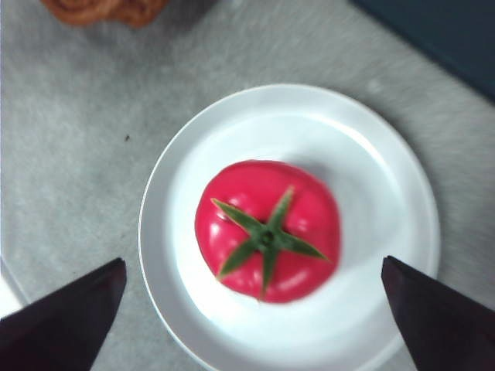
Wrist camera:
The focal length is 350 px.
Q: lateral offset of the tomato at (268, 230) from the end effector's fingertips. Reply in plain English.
Approximately 6 mm to the right.

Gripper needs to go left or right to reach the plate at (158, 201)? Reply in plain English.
Should be left.

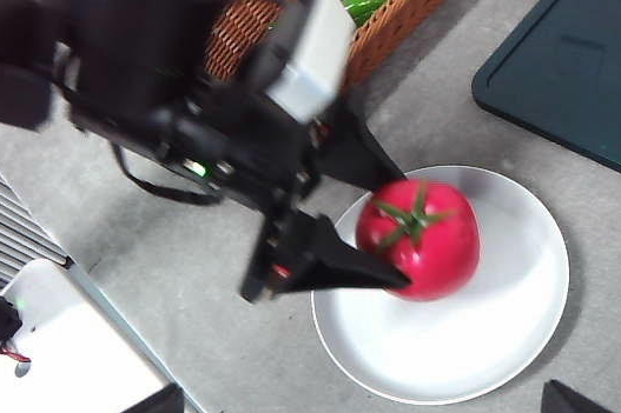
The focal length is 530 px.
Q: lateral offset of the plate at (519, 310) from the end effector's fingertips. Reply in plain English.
Approximately 106 mm to the right.

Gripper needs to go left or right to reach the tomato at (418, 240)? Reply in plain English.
Should be right.

